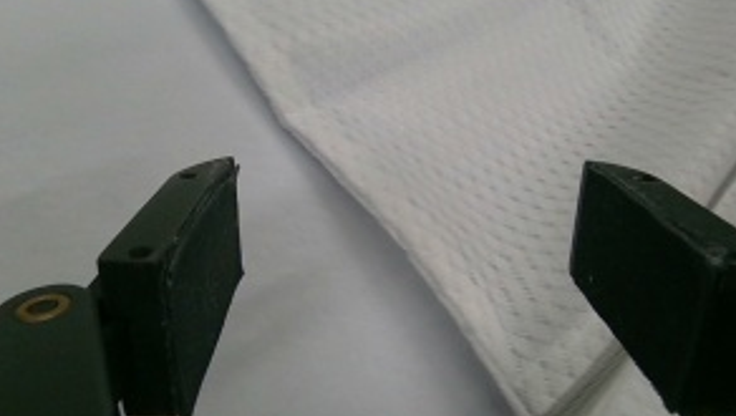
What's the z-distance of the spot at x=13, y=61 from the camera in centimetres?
15
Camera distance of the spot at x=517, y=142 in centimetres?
19
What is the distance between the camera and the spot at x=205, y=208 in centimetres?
8
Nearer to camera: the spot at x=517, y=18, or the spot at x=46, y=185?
spot at x=46, y=185
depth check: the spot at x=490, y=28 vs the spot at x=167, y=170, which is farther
spot at x=490, y=28
